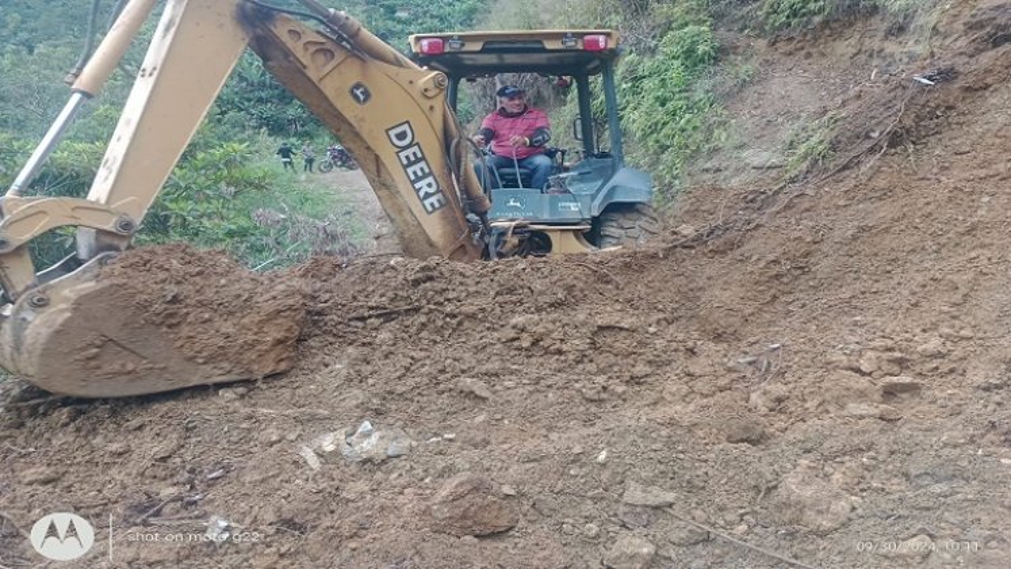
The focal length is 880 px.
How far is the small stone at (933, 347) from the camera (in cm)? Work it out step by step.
Edge pixels: (916, 347), (947, 347)
Real size ≈ 14.0 cm
Size in pixels = 947 - 916 = 31 px
Depth = focal length · real size / size in pixels = 880 · 14.0 / 31 = 397.4 cm
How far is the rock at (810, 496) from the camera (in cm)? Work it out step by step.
Edge pixels: (782, 478), (840, 527)
Real size ≈ 26.2 cm
Size in pixels = √((840 - 782)² + (527 - 478)²) = 76 px
Depth = focal length · real size / size in pixels = 880 · 26.2 / 76 = 303.4 cm
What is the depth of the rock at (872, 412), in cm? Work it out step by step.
Edge pixels: (843, 409), (901, 414)
Real size ≈ 23.5 cm
Size in pixels = √((901 - 843)² + (414 - 409)²) = 58 px
Depth = focal length · real size / size in pixels = 880 · 23.5 / 58 = 356.6 cm
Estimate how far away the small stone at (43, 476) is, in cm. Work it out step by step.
Edge pixels: (20, 476), (60, 474)
Real size ≈ 15.8 cm
Size in pixels = √((60 - 20)² + (476 - 474)²) = 40 px
Depth = focal length · real size / size in pixels = 880 · 15.8 / 40 = 347.6 cm
